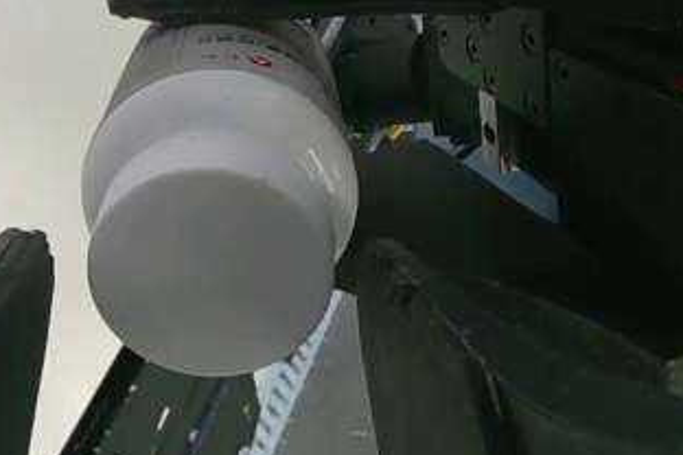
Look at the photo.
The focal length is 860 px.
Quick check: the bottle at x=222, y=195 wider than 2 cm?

Yes

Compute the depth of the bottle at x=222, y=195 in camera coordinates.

12.8 cm

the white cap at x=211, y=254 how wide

3.8 cm

